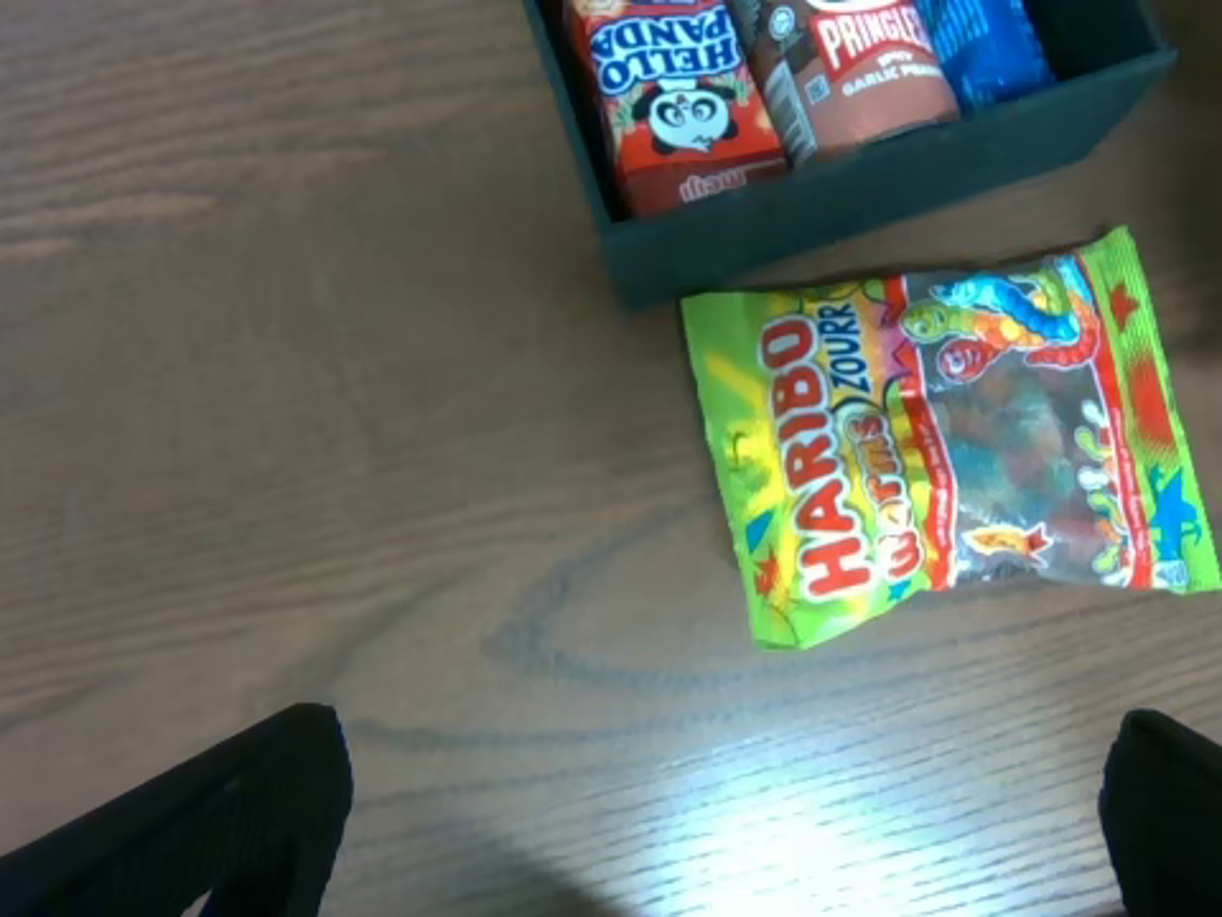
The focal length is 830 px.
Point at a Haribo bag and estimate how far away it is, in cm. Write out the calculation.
Position in the image: (948, 444)
Edge pixels: (718, 479), (1173, 408)
Span in the image = sqrt((1173 - 718)**2 + (479 - 408)**2) = 461 px
Actual span ~ 17.5 cm
Distance from the camera = focal length * actual span / span in the image = 830 * 17.5 / 461 = 31.5 cm
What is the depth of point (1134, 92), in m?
0.293
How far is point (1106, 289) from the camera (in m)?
0.324
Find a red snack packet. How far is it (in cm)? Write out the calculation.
Position in the image: (693, 141)
Edge pixels: (601, 111), (744, 65)
Span in the image = sqrt((744 - 601)**2 + (111 - 65)**2) = 150 px
Actual span ~ 5.5 cm
Distance from the camera = focal length * actual span / span in the image = 830 * 5.5 / 150 = 30.4 cm
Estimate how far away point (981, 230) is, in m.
0.344
